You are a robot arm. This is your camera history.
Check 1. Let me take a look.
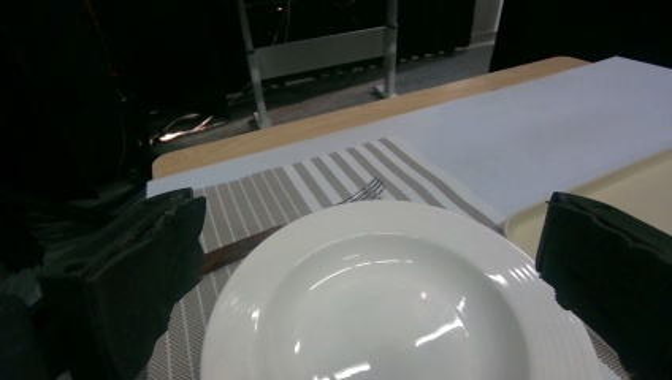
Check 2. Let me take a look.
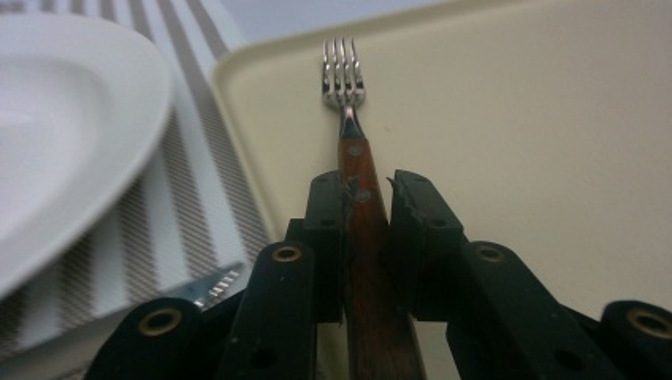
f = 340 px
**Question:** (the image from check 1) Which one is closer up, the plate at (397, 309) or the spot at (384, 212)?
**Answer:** The plate at (397, 309).

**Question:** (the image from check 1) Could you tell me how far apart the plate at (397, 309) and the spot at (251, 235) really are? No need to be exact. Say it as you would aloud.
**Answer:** Fourteen centimetres.

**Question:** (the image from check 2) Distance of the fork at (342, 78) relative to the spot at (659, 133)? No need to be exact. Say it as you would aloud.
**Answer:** Seventeen centimetres.

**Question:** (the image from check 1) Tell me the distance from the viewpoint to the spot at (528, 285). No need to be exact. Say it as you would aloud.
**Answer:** Twenty-two centimetres.

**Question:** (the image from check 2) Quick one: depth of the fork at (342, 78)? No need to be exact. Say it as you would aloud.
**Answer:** Twenty centimetres.

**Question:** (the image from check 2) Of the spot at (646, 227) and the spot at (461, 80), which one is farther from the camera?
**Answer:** The spot at (461, 80).

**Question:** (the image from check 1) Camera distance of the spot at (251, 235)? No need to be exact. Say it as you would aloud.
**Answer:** Thirty centimetres.

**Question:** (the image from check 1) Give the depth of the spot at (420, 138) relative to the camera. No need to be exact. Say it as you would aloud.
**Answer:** Forty-two centimetres.

